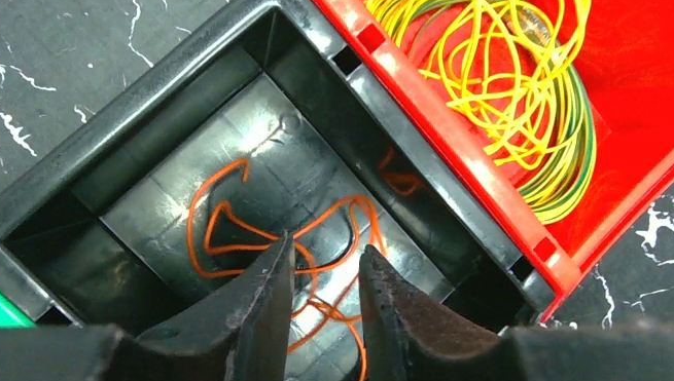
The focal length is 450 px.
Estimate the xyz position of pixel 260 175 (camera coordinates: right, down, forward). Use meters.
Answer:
(-0.035, -0.007, 0.204)

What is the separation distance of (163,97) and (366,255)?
7.3 centimetres

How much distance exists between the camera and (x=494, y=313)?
195 mm

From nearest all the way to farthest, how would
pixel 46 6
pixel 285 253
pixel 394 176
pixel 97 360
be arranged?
pixel 97 360 → pixel 285 253 → pixel 394 176 → pixel 46 6

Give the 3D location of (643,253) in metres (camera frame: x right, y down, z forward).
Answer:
(0.174, 0.036, 0.252)

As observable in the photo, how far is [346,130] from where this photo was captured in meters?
0.172

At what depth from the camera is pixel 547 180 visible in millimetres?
219

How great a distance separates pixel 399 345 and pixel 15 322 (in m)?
0.111

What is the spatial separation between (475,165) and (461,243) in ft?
0.116

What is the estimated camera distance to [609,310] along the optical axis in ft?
0.817

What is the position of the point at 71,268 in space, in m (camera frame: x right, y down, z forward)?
(-0.084, 0.025, 0.139)

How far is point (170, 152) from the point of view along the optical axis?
0.195 m

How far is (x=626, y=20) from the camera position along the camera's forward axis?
187 millimetres

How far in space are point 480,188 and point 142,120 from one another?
104mm

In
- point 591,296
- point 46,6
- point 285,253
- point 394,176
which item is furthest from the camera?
point 591,296

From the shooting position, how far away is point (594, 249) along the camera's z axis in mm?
191

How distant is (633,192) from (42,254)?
0.229 m

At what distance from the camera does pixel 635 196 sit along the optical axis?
0.196 metres

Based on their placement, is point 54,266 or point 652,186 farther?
point 652,186

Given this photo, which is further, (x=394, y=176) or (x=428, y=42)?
(x=428, y=42)

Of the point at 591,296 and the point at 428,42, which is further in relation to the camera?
the point at 591,296

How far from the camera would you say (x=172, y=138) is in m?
0.176

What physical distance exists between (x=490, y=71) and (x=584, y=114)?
5.2cm
